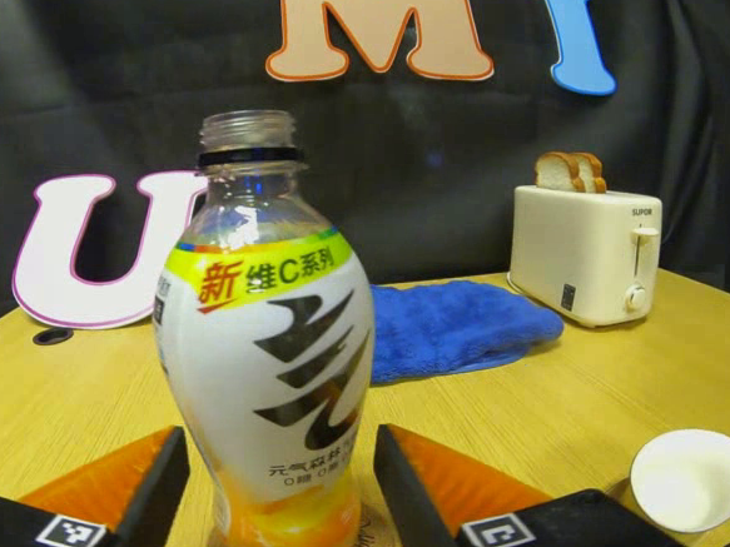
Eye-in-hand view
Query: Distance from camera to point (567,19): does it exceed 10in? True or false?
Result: True
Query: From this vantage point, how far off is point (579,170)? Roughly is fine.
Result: About 44cm from the camera.
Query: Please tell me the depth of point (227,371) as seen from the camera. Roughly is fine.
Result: 8cm or so.
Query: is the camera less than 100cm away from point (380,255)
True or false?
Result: True
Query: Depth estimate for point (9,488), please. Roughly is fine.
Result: It's about 14cm away.
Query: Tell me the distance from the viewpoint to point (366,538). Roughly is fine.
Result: Estimated at 15cm.
